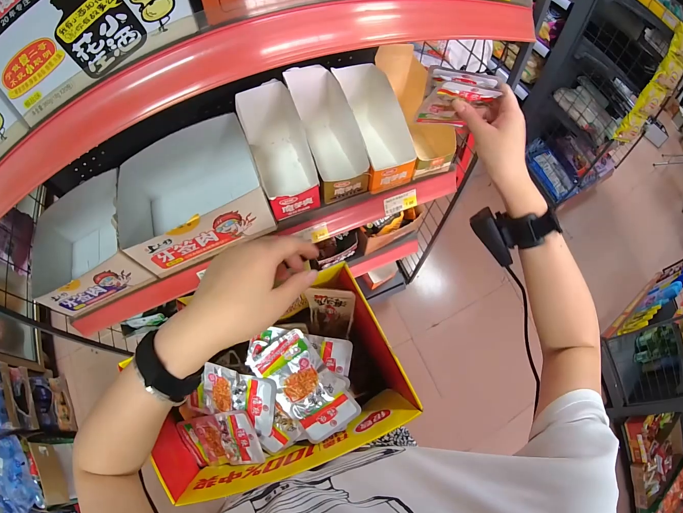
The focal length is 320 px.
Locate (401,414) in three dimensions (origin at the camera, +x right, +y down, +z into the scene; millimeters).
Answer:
(71, 183, 329)

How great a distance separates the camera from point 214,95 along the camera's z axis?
49.5 cm

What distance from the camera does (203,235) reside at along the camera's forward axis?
0.387 m

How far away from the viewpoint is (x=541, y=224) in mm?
276

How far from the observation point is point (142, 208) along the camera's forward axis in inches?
16.87

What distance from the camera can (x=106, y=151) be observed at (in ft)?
1.511

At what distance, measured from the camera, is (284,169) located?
0.497 metres

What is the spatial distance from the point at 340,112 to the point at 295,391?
432mm

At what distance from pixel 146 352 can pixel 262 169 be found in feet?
1.197

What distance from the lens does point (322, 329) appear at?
42.2 centimetres

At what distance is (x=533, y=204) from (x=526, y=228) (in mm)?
26

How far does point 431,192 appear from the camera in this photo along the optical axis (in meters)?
0.515

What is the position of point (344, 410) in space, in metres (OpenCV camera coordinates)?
(0.005, 0.190, 0.357)

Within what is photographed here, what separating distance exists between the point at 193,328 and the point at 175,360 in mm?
29

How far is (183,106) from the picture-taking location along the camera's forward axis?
486mm

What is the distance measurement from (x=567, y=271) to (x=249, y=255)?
0.314m

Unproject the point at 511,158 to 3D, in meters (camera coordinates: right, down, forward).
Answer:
(0.174, -0.100, 0.276)
